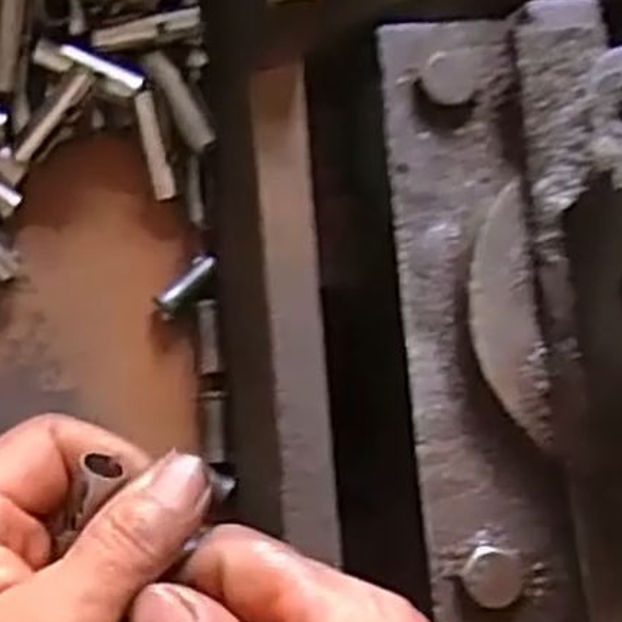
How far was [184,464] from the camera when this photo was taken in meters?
0.253

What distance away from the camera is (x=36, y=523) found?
0.250m

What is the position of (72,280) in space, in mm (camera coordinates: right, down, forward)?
(-83, -11, 360)

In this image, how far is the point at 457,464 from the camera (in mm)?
347

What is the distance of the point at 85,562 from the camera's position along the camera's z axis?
0.229 meters

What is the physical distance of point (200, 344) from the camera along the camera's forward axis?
1.201ft

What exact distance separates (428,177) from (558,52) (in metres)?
0.055

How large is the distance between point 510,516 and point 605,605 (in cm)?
3.9

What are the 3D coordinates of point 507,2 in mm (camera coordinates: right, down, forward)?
(65, -104, 383)

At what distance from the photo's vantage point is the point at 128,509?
0.241m

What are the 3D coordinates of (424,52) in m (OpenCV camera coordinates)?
(0.037, -0.087, 0.379)

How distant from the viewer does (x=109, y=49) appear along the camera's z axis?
36.5 cm

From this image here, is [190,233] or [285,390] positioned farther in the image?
[190,233]

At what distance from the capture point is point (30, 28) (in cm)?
34.8

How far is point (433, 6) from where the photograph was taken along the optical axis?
0.385 m

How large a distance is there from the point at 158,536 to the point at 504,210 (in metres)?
0.173

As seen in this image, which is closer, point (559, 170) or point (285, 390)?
point (285, 390)

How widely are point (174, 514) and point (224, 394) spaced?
0.119 m

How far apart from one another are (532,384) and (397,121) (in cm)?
10.1

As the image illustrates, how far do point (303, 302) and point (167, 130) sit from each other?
0.283ft
